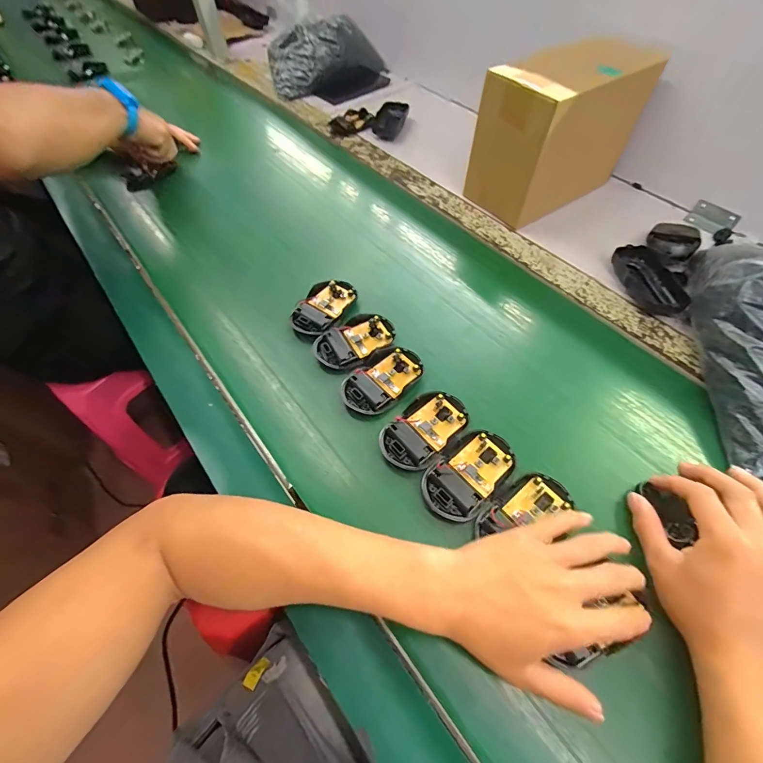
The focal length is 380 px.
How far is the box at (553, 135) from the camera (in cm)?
54.2
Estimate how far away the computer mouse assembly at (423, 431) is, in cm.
38.2
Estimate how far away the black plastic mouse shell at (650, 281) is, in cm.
47.7
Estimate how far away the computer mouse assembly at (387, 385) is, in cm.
41.5
